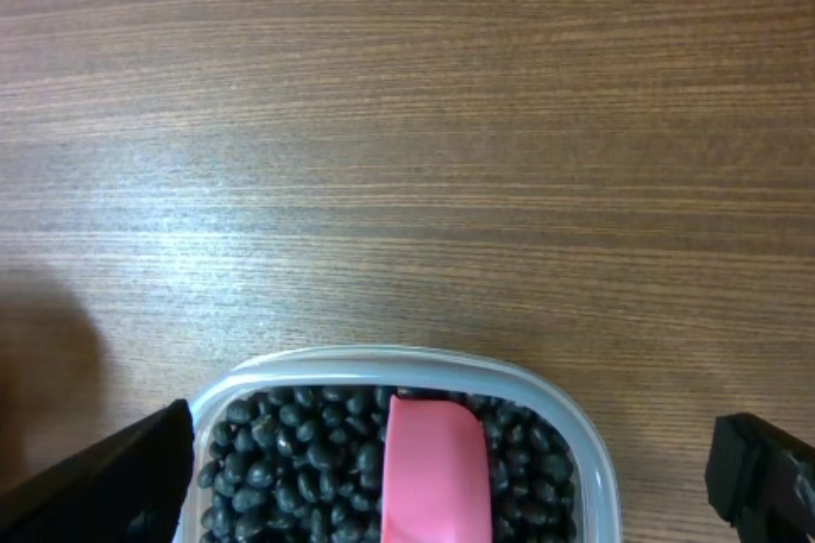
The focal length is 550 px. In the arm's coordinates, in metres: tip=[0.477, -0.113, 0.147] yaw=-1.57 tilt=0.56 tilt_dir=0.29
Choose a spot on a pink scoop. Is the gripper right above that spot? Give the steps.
Pink scoop: at (437, 493)
Spot straight below the gripper: (507, 370)
Offset right in the picture: about -0.022 m
Offset up in the picture: about -0.039 m
Picture right, in the arm's axes = (cos(yaw), sin(yaw)) = (cos(-1.57), sin(-1.57)) = (0.001, -1.000)
Picture up, in the arm's axes = (-sin(yaw), cos(yaw)) = (1.000, 0.001)
Move = offset right * picture right + offset up * picture up = -0.022 * (0.001, -1.000) + (-0.039) * (1.000, 0.001) = (-0.039, 0.022) m
New position = tip + move = (0.477, -0.113) + (-0.039, 0.022) = (0.438, -0.091) m
Distance to move = sqrt((-0.039)^2 + 0.022^2) = 0.045 m
Lined up (within 0.02 m)? 0.045 >= 0.02, so no
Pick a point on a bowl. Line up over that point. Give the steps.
Bowl: at (399, 366)
Spot straight below the gripper: (507, 370)
Offset right in the picture: about -0.036 m
Offset up in the picture: about 0.000 m
Picture right, in the arm's axes = (cos(yaw), sin(yaw)) = (cos(-1.57), sin(-1.57)) = (0.001, -1.000)
Picture up, in the arm's axes = (-sin(yaw), cos(yaw)) = (1.000, 0.001)
Move = offset right * picture right + offset up * picture up = -0.036 * (0.001, -1.000) + 0.000 * (1.000, 0.001) = (0.000, 0.036) m
New position = tip + move = (0.477, -0.113) + (0.000, 0.036) = (0.477, -0.077) m
Distance to move = sqrt(0.000^2 + 0.036^2) = 0.036 m
Lined up to begin with (within 0.02 m)? 0.036 >= 0.02, so no
